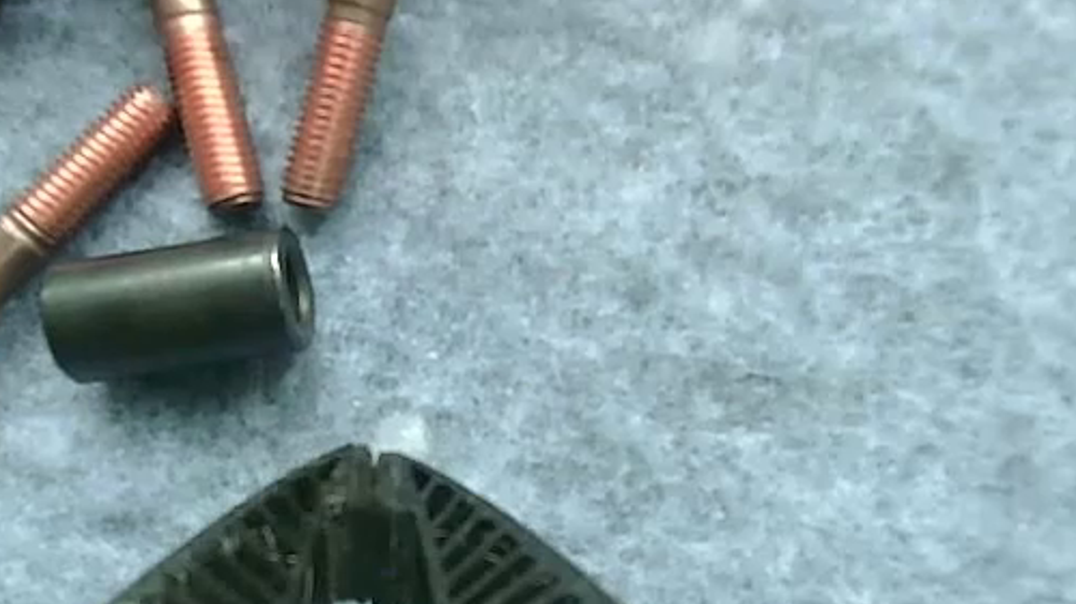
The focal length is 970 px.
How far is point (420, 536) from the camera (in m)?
0.109
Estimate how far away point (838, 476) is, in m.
0.133
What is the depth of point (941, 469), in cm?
13.2
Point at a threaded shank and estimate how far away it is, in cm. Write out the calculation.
Pixel: (106, 153)
Endpoints: (31, 229), (162, 98)
Span in pixels = sqrt((162 - 31)^2 + (229 - 98)^2) = 185 px
True span ≈ 2.7 cm
Depth = focal length * true span / span in pixels = 970 * 2.7 / 185 = 14.2 cm
